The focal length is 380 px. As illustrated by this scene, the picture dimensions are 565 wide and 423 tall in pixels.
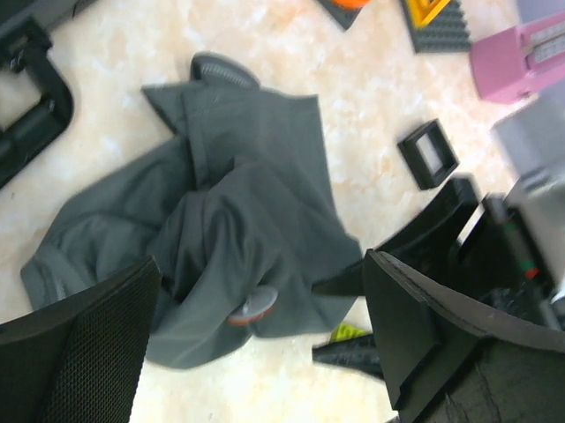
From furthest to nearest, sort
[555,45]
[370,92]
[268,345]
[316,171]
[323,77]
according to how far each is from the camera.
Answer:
[555,45] → [370,92] → [323,77] → [316,171] → [268,345]

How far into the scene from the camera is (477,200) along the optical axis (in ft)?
0.663

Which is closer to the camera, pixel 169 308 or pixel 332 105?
pixel 169 308

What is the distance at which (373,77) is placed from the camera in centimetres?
48.0

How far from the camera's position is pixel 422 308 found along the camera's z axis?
0.103 meters

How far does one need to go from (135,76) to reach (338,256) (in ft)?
0.772

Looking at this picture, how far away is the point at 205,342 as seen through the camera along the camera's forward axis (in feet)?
0.894

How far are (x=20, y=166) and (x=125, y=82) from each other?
0.111m

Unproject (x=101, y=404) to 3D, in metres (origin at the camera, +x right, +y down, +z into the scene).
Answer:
(-0.047, 0.050, 0.096)

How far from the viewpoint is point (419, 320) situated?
0.106 m

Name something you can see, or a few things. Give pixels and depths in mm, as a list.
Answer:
- brooch (254, 305): 266 mm

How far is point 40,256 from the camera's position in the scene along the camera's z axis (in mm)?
237

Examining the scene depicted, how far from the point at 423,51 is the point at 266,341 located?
44.3 centimetres

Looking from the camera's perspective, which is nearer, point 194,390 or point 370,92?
point 194,390

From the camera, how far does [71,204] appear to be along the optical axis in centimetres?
26.8

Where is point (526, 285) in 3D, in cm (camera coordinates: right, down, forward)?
(10.5, 3.2, 16.8)

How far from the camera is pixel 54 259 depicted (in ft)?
0.785

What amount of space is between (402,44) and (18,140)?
1.544 feet
